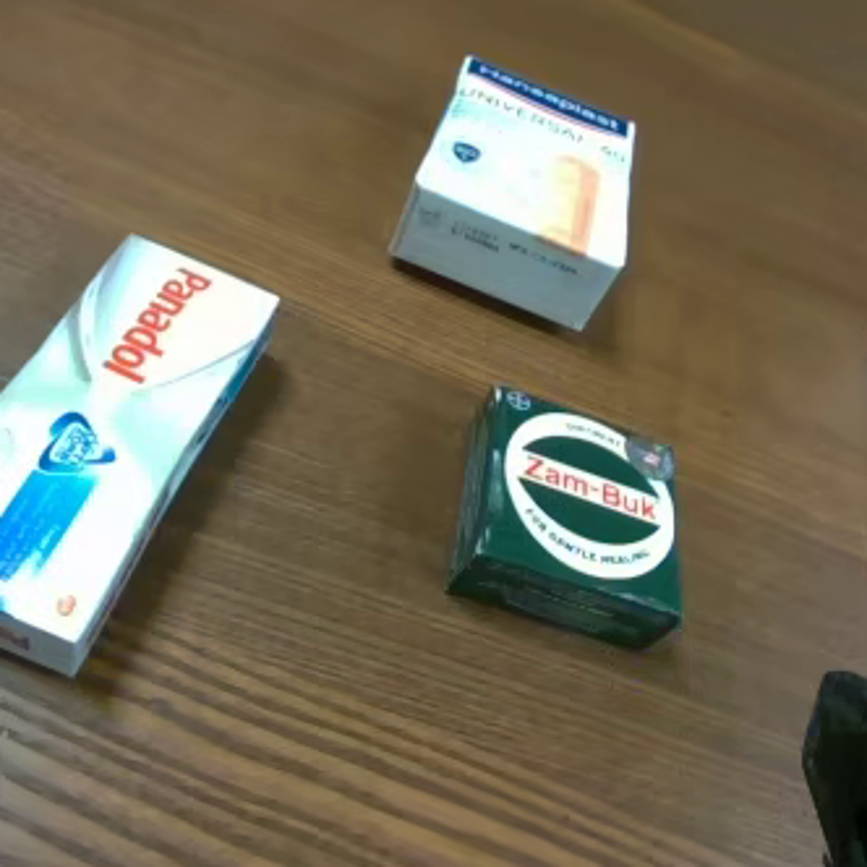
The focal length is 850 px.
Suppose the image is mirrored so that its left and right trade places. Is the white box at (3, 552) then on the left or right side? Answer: right
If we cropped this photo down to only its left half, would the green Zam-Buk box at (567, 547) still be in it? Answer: no
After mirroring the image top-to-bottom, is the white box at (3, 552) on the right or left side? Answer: left
